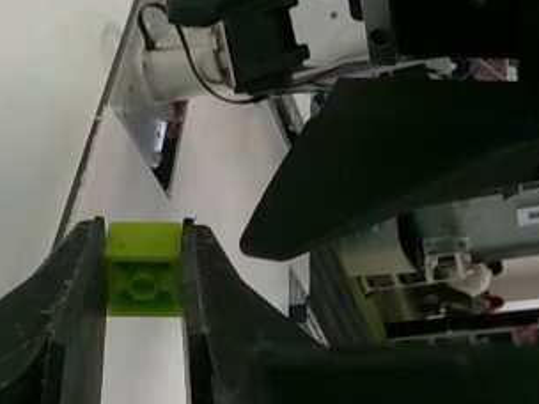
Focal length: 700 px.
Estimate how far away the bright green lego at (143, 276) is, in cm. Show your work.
Physical size ≈ 1.9 cm
Endpoints: (143, 222), (143, 316)
Apparent size = 316 - 222 = 94 px
Distance from the camera = focal length * physical size / apparent size = 700 * 1.9 / 94 = 14.1 cm
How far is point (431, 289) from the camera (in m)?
5.03
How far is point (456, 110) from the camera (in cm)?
18.7
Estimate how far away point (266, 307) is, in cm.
9.7
